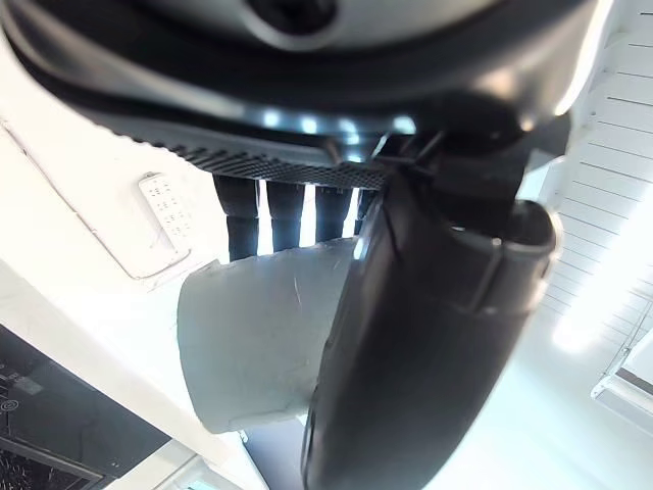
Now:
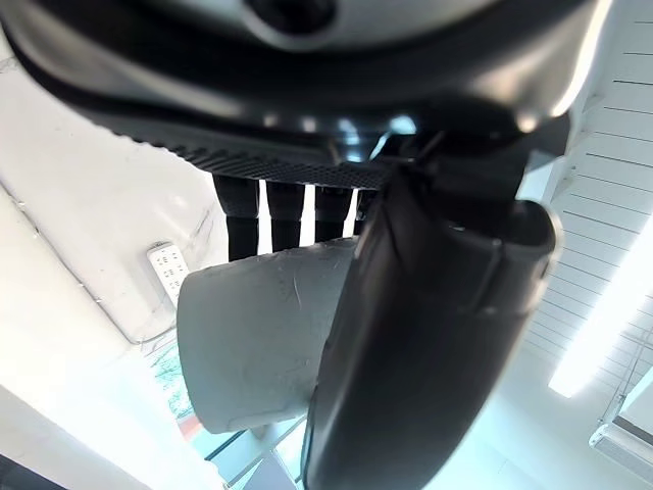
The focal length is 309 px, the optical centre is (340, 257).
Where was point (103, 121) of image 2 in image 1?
on the gripper
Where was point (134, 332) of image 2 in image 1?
[133, 267]
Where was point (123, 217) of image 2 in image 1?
[111, 144]
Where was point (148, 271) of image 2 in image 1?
[141, 202]
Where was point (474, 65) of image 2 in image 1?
on the gripper
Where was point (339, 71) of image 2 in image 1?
on the gripper
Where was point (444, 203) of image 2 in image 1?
on the gripper
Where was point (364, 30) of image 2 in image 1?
on the gripper
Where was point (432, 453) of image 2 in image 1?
on the gripper
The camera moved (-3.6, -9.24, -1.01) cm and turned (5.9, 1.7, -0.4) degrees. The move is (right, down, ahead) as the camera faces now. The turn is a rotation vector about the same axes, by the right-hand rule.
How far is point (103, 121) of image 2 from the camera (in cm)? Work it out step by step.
Same point in image 1: it moves with the camera, so can't triangulate
Depth by eye ≈ 5.1 cm
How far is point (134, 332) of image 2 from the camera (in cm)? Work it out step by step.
Same point in image 1: (133, 267)
Lens distortion: small
Corrected for the turn = (133, 267) rotated by (-5.9, -1.7, 0.4) degrees = (117, 298)
Shift in y = 298 − 332 = -34 px
Pixels from centre = 298 − 257 = 41 px
Depth = (focal length × move down − pixels from centre × move ahead) ÷ shift = (309 × (-9.24) − 41 × (-1.01)) ÷ (-34) = (-2855.16 − (-41.41)) ÷ (-34) = -2813.75 ÷ (-34) = 82.8 cm
